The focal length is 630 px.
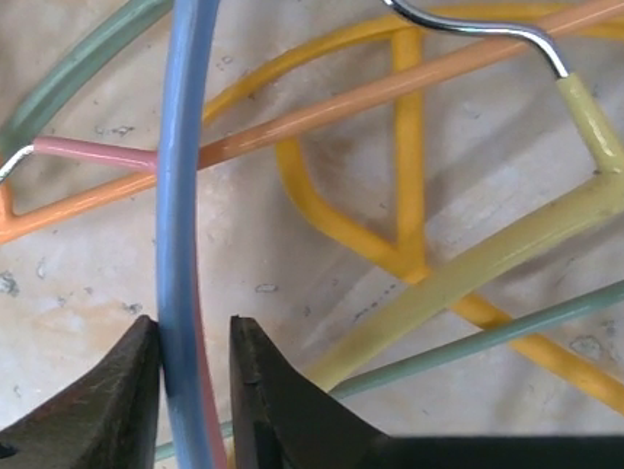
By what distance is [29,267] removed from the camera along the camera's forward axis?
0.187 metres

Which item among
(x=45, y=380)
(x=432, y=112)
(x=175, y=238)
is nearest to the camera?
(x=175, y=238)

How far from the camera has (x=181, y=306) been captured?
0.411ft

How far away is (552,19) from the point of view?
131 millimetres

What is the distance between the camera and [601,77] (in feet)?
0.518

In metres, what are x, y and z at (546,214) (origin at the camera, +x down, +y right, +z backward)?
(-0.004, 0.046, -0.134)

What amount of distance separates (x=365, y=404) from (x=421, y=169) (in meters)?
0.072

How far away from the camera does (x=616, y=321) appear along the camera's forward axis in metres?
0.174

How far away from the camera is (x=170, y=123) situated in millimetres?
119

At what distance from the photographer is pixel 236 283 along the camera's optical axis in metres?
0.181

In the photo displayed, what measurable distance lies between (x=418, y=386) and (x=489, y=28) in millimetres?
99

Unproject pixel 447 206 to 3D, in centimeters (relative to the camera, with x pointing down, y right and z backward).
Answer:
(-0.7, 3.4, -16.9)

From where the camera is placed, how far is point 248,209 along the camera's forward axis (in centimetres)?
17.5

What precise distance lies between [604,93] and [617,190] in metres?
0.042

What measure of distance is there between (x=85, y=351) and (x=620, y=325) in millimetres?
153

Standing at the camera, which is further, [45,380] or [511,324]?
[45,380]

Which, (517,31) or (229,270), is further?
(229,270)

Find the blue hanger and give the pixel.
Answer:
[185,149]
